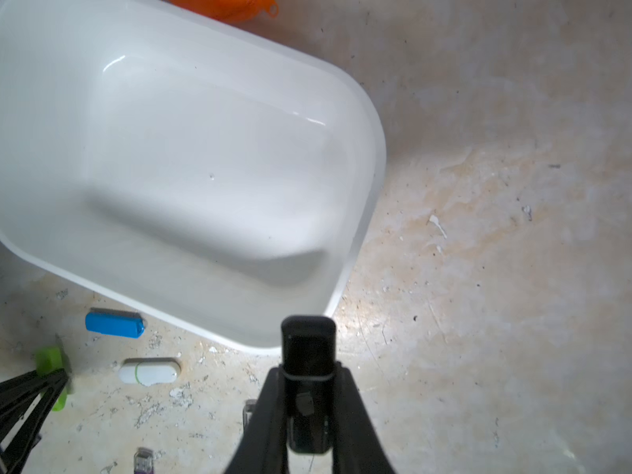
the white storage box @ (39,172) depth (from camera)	198 mm.
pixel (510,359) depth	226 mm.
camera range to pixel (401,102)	200 mm.
